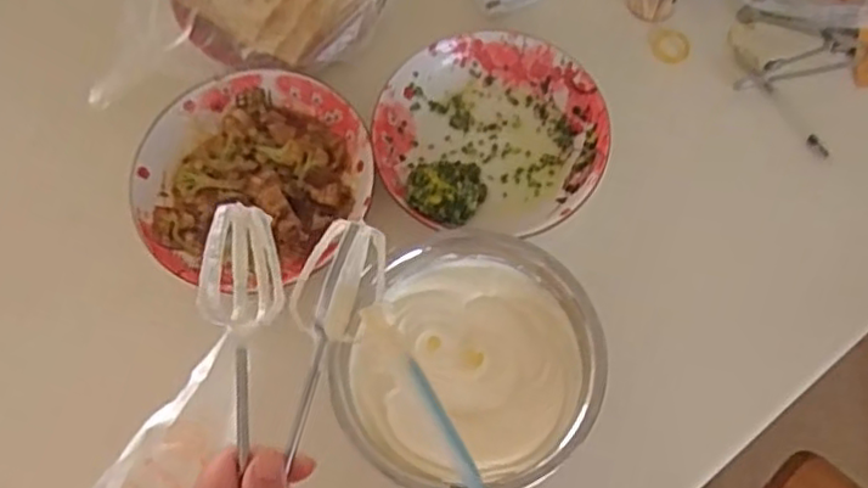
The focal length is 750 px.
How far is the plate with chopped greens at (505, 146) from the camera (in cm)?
65.5
